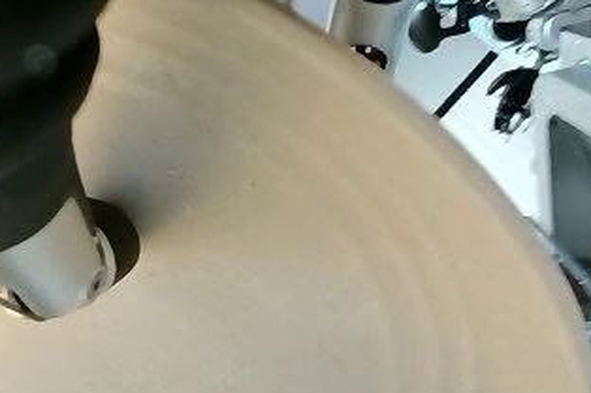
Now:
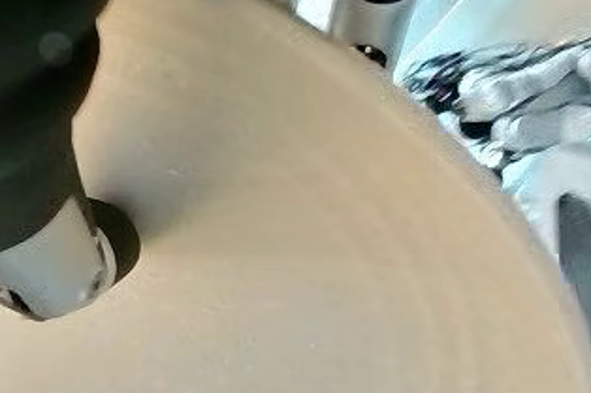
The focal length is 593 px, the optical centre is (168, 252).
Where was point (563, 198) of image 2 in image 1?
[552, 118]
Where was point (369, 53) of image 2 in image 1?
on the gripper
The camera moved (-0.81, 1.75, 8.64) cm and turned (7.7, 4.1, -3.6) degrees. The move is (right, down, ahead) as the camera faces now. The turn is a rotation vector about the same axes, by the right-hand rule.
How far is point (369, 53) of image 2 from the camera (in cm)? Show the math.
Match in image 1: it moves with the camera, so can't triangulate
Depth by eye ≈ 13.9 cm
